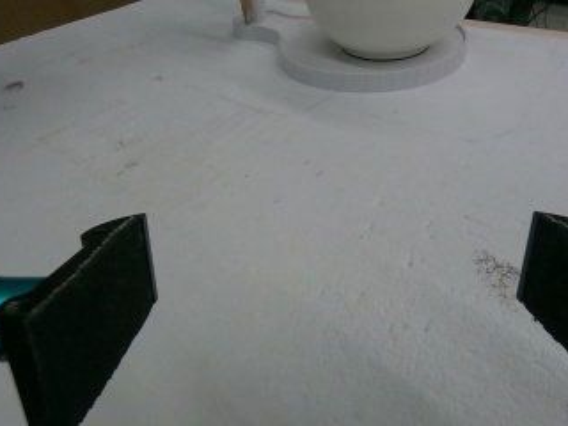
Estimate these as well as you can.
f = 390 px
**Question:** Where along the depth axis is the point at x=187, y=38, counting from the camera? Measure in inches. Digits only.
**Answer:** 17.6

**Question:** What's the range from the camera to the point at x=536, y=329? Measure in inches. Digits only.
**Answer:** 5.6

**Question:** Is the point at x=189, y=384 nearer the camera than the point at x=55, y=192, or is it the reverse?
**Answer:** point at x=189, y=384

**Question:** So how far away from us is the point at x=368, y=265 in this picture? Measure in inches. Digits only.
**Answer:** 6.9

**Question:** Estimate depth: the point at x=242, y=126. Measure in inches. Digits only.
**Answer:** 11.1

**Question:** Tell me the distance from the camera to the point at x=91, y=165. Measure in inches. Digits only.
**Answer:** 10.4

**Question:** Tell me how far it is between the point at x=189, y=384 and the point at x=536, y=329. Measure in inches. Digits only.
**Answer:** 5.2

